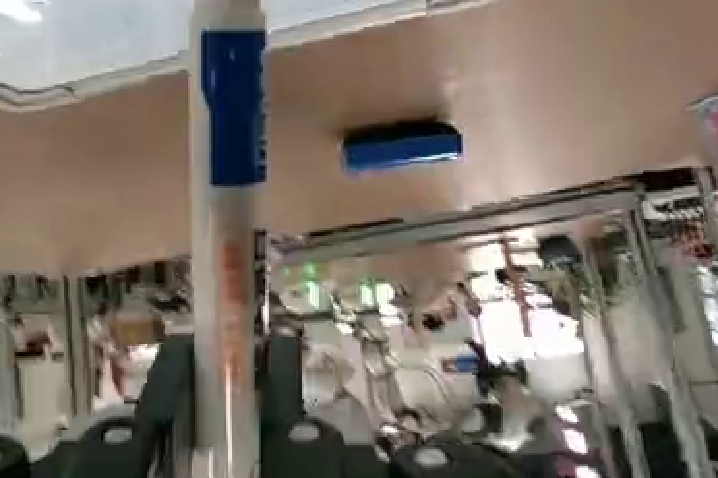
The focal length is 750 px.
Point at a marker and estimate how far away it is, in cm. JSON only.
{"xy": [229, 22], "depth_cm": 12.8}
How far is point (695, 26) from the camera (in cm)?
55.1
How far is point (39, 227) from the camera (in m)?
0.953
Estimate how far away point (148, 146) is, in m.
0.643
